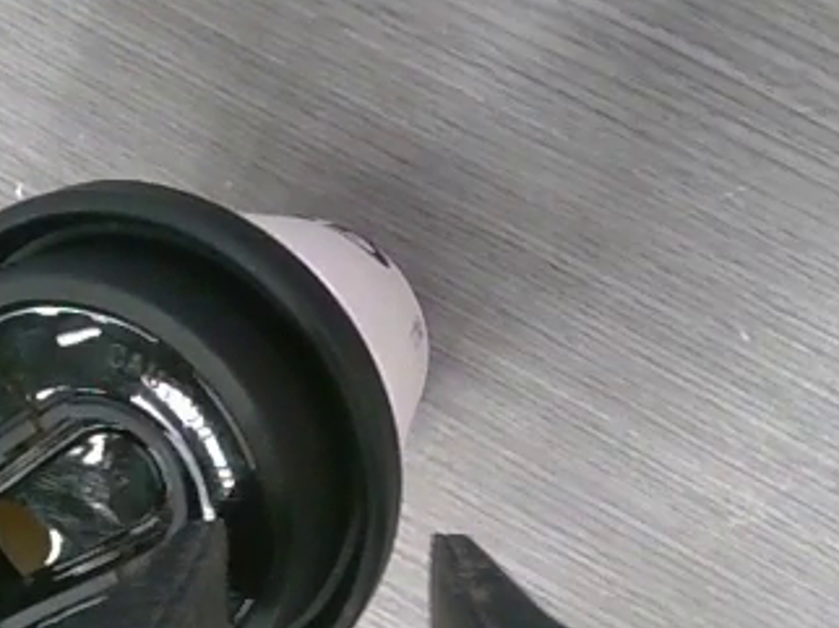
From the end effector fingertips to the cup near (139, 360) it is 1.5 in.
